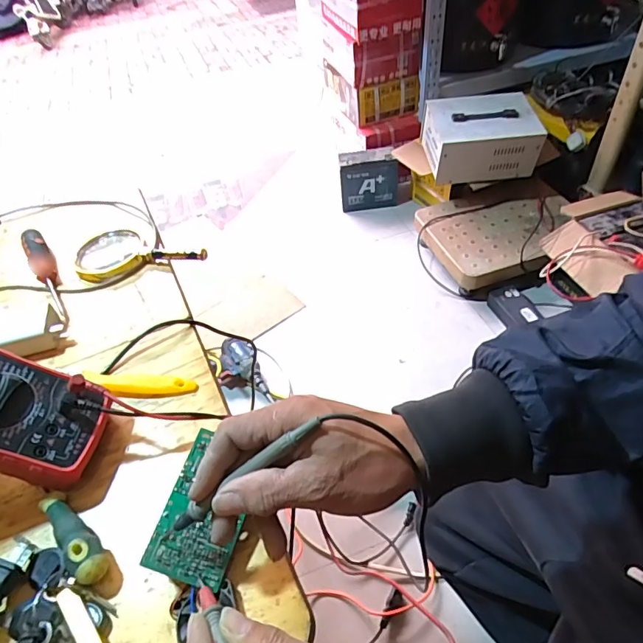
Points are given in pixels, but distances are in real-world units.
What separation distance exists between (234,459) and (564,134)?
139.0 cm

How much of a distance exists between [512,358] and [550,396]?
0.03 m

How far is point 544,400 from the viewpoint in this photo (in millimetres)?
291

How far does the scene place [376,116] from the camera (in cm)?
148.1

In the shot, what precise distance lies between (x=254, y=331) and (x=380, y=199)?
2.022 feet

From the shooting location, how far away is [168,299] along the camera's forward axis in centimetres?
53.2

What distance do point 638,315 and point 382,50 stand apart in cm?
123.3

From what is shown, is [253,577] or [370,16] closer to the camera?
[253,577]

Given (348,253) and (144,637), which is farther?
(348,253)

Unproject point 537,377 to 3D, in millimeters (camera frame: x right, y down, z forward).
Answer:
(135, 35, 297)

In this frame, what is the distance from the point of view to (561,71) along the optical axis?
1.39 meters

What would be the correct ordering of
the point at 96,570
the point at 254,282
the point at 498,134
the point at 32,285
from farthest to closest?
the point at 254,282 → the point at 498,134 → the point at 32,285 → the point at 96,570

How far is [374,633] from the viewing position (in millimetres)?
765

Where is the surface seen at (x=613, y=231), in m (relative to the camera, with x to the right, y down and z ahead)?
(0.652, -0.201, 1.059)

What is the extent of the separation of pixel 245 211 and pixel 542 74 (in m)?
0.99

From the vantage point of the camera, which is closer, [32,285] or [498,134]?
[32,285]

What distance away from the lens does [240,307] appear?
127.2 centimetres

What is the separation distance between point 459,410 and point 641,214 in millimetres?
1052

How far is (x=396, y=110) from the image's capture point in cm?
148.4

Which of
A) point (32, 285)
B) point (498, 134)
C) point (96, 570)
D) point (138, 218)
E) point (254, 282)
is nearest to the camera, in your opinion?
point (96, 570)

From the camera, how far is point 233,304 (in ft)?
4.20

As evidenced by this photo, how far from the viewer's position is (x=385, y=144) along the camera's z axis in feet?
4.92

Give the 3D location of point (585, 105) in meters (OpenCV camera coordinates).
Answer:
(0.709, -0.582, 1.277)
